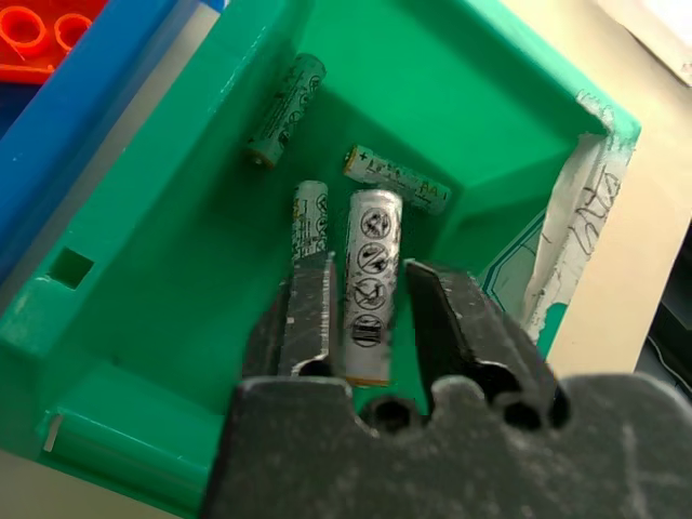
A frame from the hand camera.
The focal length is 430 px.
the battery at <371, 283> physical width = 1.5 centimeters
the battery at <371, 283> long side = 5.6 centimeters
